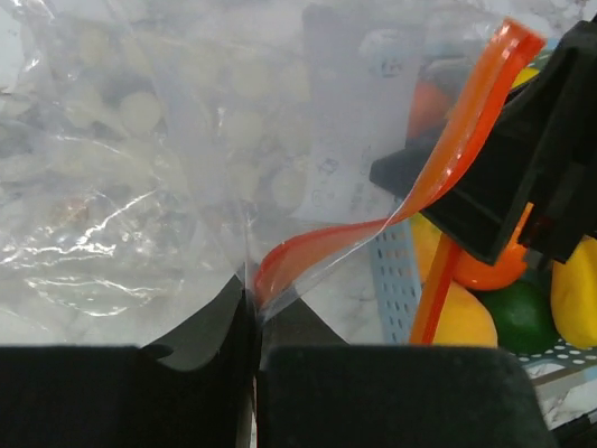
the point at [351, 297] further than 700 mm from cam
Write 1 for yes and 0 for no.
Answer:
0
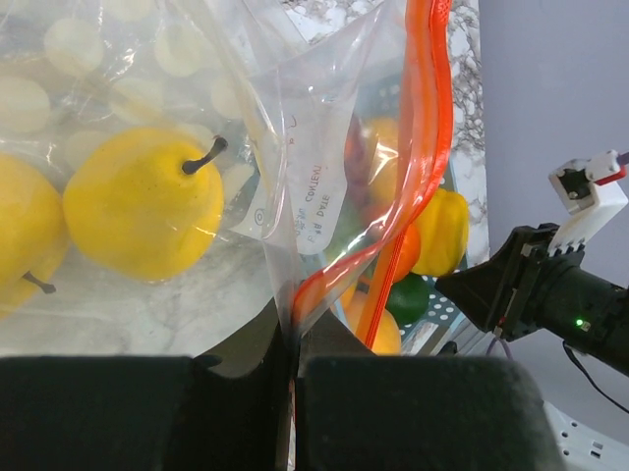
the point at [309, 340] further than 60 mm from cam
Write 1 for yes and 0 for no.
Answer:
1
